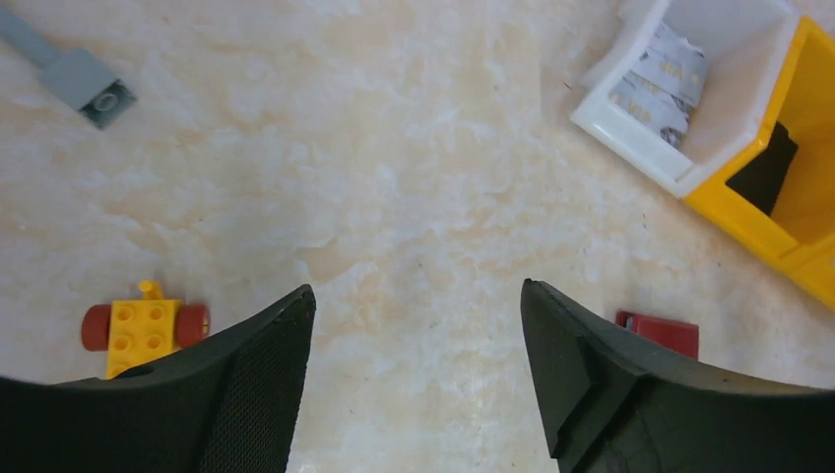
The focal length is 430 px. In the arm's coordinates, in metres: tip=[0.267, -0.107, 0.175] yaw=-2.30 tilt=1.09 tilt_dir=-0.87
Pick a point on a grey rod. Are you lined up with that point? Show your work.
Grey rod: at (25, 39)
Where the gripper would land if lowered straight down: (363, 308)
Gap right in the image: about -0.209 m
Gap up in the image: about 0.151 m
Image right, in the arm's axes = (cos(yaw), sin(yaw)) = (cos(-2.30), sin(-2.30)) = (-0.666, -0.746)
Image up, in the arm's axes = (-sin(yaw), cos(yaw)) = (0.746, -0.666)
Move = gap right * image right + gap up * image up = -0.209 * (-0.666, -0.746) + 0.151 * (0.746, -0.666) = (0.252, 0.055) m
Target = tip + move = (0.267, -0.107) + (0.252, 0.055) = (0.519, -0.052) m
Length of the move = sqrt(0.252^2 + 0.055^2) = 0.258 m
Lined up (within 0.02 m)? 0.258 >= 0.02, so no
